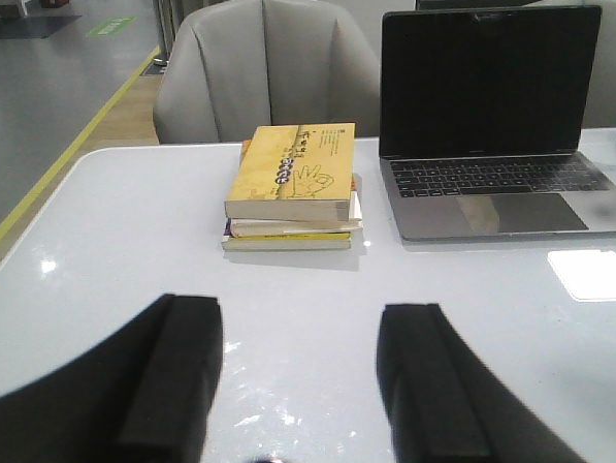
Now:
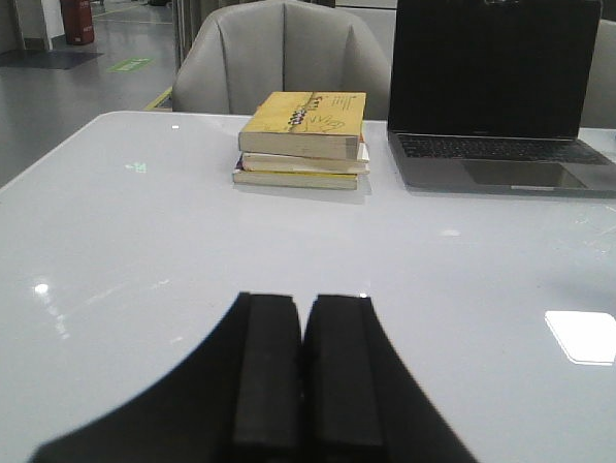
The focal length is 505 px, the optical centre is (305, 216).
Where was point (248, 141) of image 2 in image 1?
[234, 209]
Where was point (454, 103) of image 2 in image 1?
[448, 125]
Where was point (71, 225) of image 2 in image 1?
[62, 331]
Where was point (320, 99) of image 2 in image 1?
[307, 137]
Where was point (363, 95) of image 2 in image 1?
[352, 127]
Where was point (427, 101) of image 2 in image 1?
[419, 125]
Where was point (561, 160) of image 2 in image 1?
[561, 188]
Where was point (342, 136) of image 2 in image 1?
[331, 201]
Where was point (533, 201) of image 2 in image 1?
[533, 249]
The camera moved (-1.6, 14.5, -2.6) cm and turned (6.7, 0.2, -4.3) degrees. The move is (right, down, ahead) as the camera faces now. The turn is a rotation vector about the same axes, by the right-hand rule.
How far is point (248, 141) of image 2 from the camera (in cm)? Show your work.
Same point in image 1: (234, 209)
Lens distortion: small
With the camera's turn undone = (234, 209) rotated by (-6.7, -0.2, 4.3) degrees = (230, 263)
Parallax in y = 263 - 141 = 122 px
Pixels from centre = 263 - 216 = 47 px
Depth = (focal length * move down - pixels from centre * move ahead) / parallax = (505 * 14.5 - 47 * (-2.6)) / 122 = (7322.5 - (-122.2)) / 122 = 7444.7 / 122 = 61.0 cm
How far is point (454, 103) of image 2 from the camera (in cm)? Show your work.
Same point in image 1: (448, 125)
Lens distortion: small
With the camera's turn undone = (448, 125) rotated by (-6.7, -0.2, 4.3) degrees = (448, 196)
Parallax in y = 196 - 103 = 93 px
Pixels from centre = 196 - 216 = -20 px
Depth = (focal length * move down - pixels from centre * move ahead) / parallax = (505 * 14.5 - (-20) * (-2.6)) / 93 = (7322.5 - 52) / 93 = 7270.5 / 93 = 78.2 cm
